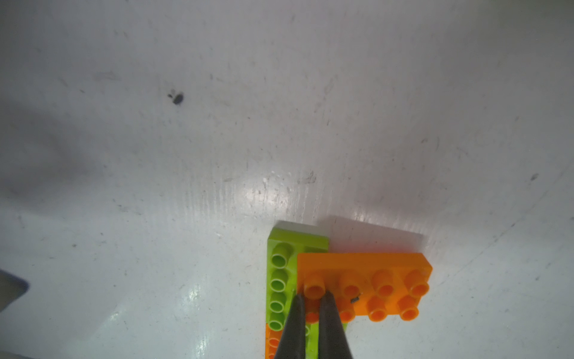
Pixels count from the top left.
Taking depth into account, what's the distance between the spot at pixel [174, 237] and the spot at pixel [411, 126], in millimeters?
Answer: 136 mm.
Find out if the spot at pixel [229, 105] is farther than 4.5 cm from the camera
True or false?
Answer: True.
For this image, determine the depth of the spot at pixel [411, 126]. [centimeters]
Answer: 8.4 cm.
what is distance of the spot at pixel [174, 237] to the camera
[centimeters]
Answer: 12.1 cm.
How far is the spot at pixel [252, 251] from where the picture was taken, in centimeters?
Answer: 11.8 cm.
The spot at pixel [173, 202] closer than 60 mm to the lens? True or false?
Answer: False.
